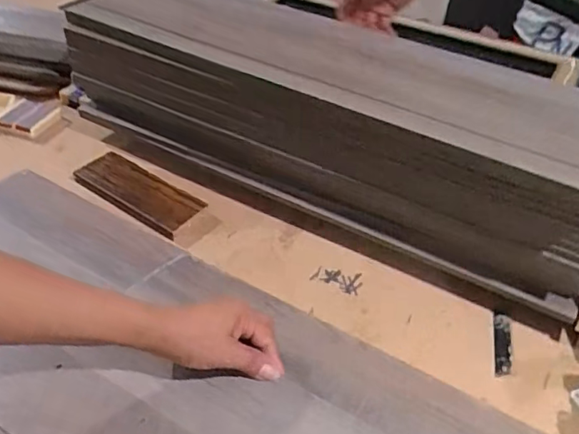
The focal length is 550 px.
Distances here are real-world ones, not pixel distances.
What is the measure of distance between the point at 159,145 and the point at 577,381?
546 millimetres

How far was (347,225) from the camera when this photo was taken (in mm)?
639

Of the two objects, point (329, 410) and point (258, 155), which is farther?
point (258, 155)

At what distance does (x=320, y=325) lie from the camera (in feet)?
1.840

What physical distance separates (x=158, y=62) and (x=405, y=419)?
47.8cm

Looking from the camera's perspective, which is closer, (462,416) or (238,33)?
(462,416)

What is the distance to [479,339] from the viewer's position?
55.5cm

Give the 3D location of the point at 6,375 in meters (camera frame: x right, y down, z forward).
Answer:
(-0.243, 0.136, 0.472)

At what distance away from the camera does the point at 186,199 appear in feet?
2.254

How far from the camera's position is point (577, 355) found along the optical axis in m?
0.546

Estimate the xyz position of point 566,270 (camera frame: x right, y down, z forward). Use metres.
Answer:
(0.265, 0.051, 0.527)

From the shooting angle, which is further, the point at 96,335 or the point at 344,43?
the point at 344,43

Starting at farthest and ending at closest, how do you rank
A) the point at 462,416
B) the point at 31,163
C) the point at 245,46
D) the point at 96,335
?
the point at 31,163
the point at 245,46
the point at 462,416
the point at 96,335

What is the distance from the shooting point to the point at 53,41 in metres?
0.839

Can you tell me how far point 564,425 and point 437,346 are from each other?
12.6cm

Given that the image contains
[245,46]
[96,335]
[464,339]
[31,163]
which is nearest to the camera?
[96,335]

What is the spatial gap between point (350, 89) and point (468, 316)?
0.270m

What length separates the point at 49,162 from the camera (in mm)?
719

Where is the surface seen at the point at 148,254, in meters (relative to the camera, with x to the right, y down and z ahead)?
(-0.157, 0.042, 0.615)

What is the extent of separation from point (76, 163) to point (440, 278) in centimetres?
47.7

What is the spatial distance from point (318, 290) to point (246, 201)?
0.532ft

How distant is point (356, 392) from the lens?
0.501 metres

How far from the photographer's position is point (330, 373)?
517 millimetres
